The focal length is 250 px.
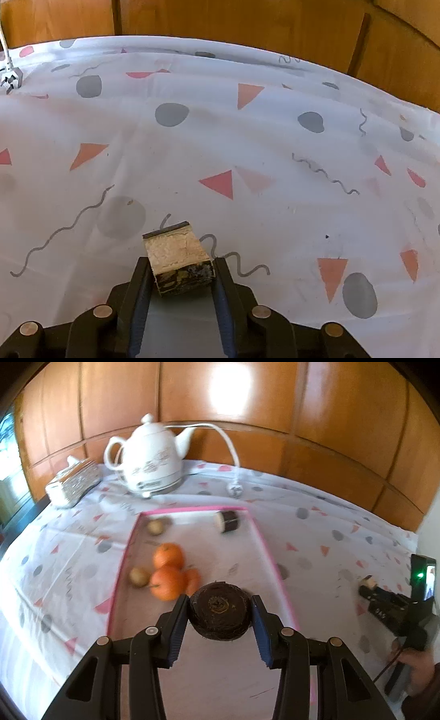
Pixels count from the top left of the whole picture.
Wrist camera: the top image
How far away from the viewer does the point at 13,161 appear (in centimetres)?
14.5

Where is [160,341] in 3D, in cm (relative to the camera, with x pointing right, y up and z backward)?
(-2.4, -7.2, -9.1)

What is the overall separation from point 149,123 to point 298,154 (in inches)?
5.08

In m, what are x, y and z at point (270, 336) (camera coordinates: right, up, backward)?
(0.017, -0.045, -0.061)

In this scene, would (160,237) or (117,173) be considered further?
(117,173)

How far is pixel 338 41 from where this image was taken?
1.033 feet

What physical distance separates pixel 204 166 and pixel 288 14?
0.951ft

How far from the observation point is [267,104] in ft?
0.754

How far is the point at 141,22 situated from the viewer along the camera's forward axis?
31.3cm

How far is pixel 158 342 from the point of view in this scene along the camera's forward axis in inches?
3.55

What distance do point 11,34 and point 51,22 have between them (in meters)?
0.106

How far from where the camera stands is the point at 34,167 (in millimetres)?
146

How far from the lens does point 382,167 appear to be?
0.713ft

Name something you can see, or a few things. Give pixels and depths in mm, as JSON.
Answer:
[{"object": "white patterned tablecloth", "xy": [267, 143], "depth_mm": 205}]

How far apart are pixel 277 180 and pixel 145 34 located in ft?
1.022

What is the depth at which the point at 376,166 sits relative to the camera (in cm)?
21.6

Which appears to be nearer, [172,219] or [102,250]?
[102,250]

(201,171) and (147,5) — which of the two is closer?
(201,171)
